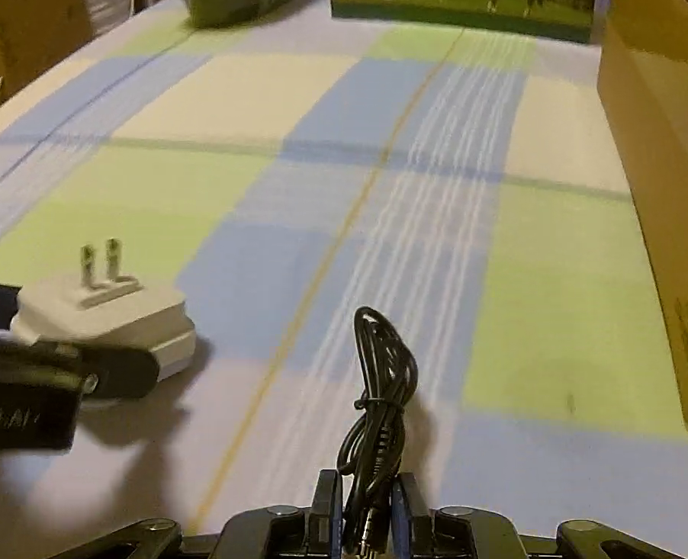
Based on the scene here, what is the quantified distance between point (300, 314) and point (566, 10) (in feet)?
1.467

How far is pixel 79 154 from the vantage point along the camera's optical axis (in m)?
0.397

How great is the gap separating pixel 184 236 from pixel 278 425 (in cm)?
13.9

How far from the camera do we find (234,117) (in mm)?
412

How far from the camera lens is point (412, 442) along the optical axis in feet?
0.652

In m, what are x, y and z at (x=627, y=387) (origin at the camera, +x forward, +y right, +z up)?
(0.210, 0.116, -0.042)

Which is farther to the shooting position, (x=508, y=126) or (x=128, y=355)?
(x=508, y=126)

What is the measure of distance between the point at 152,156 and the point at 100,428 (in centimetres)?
22.5

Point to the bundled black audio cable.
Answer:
(379, 409)

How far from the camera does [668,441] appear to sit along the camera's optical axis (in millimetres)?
188

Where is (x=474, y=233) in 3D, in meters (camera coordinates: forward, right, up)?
(0.291, 0.067, 0.024)

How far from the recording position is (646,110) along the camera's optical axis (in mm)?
284

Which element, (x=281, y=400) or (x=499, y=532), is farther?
(x=281, y=400)

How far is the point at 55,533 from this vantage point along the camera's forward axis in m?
0.174

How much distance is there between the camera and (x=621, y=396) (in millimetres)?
207

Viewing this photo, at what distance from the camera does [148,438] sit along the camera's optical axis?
205mm

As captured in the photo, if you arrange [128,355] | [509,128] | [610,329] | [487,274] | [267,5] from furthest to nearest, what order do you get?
[267,5]
[509,128]
[487,274]
[610,329]
[128,355]

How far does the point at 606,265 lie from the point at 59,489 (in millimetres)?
269
